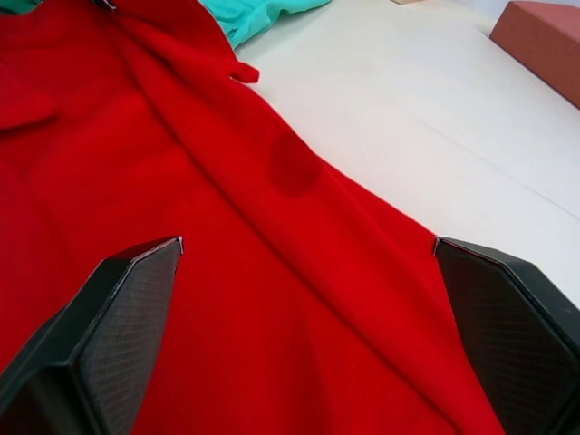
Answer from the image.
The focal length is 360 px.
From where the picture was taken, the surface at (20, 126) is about 217 mm away.
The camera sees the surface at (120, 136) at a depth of 227 mm.
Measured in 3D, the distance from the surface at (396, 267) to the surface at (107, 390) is 159 mm.
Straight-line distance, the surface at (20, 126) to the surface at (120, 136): 59 mm.
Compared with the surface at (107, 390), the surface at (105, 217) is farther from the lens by 129 mm.
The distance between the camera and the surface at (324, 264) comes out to 188 mm.
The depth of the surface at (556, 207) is 263 mm.
